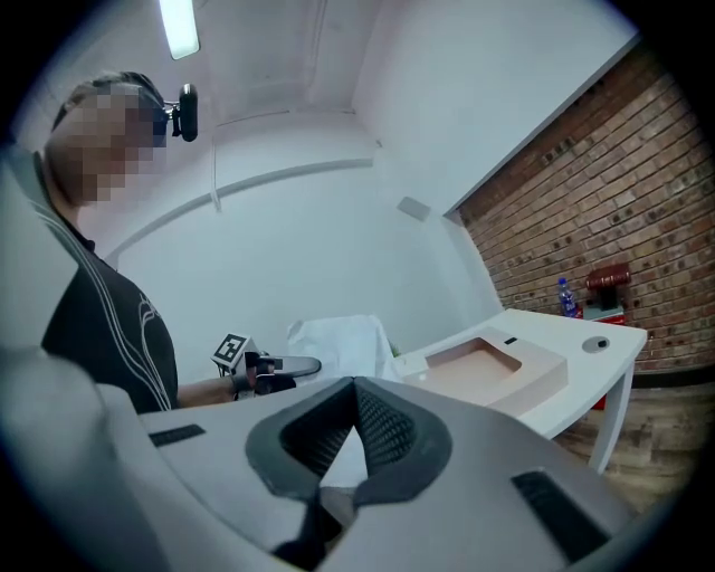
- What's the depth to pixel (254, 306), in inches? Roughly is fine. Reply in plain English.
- The depth of pixel (254, 306) is 32 inches.
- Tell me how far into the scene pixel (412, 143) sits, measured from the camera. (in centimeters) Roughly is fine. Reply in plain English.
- Relative to the camera, pixel (412, 143) sits at a depth of 98 centimeters.
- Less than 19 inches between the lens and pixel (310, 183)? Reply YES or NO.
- NO
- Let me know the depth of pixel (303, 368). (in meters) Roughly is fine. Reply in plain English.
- Pixel (303, 368) lies at roughly 0.24 meters from the camera.
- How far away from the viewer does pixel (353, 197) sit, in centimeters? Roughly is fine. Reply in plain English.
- Looking through the camera, pixel (353, 197) is about 110 centimeters away.
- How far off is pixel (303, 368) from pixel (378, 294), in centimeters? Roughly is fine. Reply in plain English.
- Measured in 3D, the distance from pixel (378, 294) to pixel (303, 368) is 77 centimeters.
